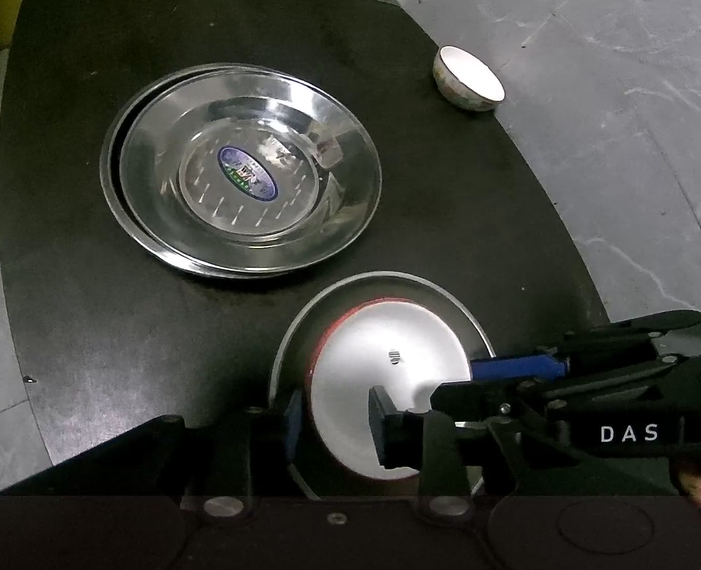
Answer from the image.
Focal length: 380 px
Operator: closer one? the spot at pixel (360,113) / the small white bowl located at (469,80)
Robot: the spot at pixel (360,113)
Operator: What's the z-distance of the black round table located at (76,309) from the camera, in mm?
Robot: 171 mm
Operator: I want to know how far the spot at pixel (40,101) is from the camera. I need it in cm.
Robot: 19.6 cm
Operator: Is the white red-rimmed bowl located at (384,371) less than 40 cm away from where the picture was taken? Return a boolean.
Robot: true
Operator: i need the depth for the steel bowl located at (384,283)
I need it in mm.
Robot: 185 mm
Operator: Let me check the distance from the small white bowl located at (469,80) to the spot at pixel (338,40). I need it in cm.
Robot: 14.3 cm
